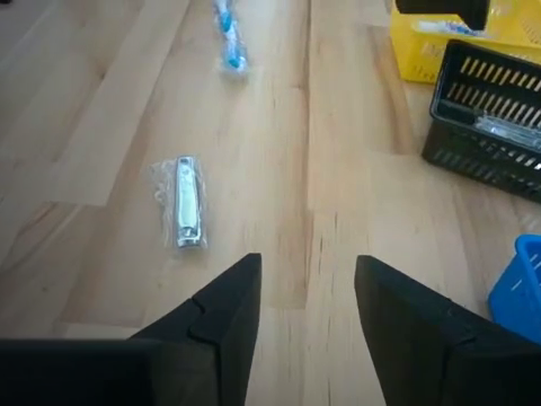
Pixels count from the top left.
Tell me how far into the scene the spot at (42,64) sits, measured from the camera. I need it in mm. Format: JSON {"estimate_mm": 330}
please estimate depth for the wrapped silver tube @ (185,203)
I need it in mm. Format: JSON {"estimate_mm": 246}
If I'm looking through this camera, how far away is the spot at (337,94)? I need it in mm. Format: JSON {"estimate_mm": 337}
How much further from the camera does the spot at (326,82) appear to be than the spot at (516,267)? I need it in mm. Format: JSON {"estimate_mm": 157}
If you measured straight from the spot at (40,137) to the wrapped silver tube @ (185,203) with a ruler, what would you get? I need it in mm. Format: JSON {"estimate_mm": 133}
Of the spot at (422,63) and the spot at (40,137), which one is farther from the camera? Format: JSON {"estimate": "spot at (422,63)"}
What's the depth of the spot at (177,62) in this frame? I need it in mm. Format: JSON {"estimate_mm": 346}
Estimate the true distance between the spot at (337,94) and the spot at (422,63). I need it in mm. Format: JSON {"estimate_mm": 85}
